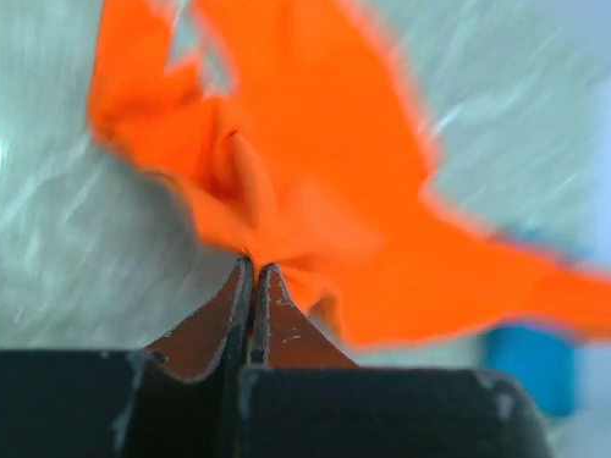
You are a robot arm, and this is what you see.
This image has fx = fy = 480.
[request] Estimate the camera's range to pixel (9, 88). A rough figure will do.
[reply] 12 inches
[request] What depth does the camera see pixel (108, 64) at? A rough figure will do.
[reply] 14 inches
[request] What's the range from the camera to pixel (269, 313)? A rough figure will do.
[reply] 4 inches
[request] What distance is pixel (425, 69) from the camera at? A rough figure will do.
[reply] 23 inches
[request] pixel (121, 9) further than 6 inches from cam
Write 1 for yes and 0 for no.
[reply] 1
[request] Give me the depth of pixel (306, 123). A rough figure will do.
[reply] 18 inches
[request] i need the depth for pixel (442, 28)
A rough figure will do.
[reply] 24 inches
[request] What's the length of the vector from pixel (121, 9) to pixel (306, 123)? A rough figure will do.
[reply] 7 inches
